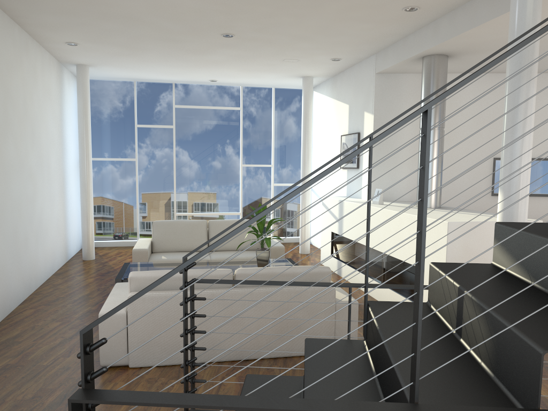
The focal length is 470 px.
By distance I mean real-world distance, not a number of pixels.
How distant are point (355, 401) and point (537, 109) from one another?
4.97m

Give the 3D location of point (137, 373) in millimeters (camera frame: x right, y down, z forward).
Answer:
(-792, 903, 2758)

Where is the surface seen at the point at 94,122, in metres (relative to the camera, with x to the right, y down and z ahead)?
(-2.57, -1.37, 6.82)

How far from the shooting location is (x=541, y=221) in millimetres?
3366

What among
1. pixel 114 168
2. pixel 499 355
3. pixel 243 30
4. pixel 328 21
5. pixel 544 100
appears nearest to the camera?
pixel 499 355

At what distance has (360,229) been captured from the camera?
4.68 meters

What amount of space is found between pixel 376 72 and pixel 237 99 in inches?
108

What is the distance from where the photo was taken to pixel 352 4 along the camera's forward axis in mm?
3506

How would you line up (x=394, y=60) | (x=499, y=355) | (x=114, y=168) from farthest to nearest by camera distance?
(x=114, y=168), (x=394, y=60), (x=499, y=355)

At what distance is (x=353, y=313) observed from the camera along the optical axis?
3.07m

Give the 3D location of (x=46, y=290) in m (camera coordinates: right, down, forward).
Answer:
(-2.18, 0.69, 4.55)

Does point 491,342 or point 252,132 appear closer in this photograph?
point 491,342

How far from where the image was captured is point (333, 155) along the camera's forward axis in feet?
20.9

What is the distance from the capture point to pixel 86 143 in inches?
230

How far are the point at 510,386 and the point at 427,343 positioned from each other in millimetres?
343

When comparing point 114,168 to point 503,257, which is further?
point 114,168

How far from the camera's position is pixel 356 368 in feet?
5.49

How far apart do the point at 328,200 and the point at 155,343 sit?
129 inches

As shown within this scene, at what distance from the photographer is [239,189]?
7365 millimetres

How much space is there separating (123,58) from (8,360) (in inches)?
144

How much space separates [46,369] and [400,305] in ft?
6.99

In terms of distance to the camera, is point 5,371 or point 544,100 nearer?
point 5,371

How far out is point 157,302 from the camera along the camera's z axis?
2805 mm
